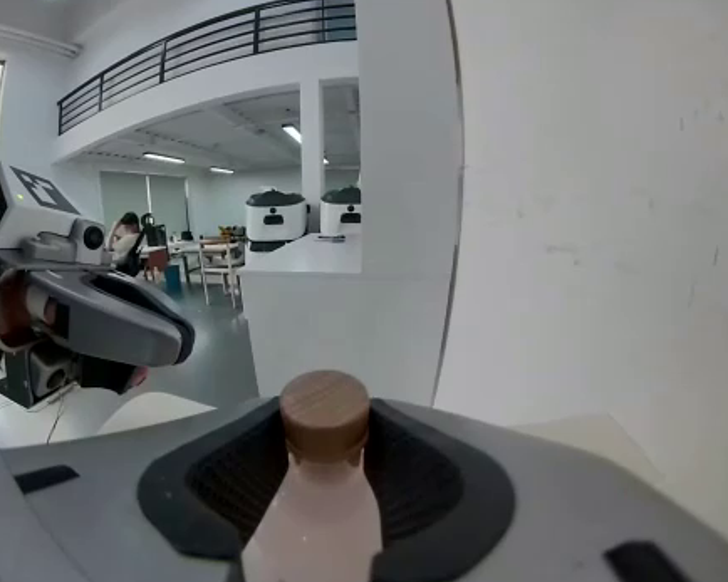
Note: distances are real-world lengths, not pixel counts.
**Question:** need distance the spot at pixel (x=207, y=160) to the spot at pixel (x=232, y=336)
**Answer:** Approximately 4.81 m.

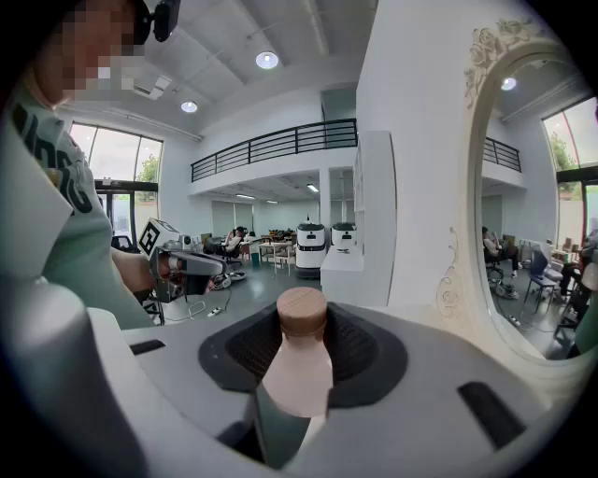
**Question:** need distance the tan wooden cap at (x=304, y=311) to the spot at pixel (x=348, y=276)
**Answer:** Approximately 1.17 m.

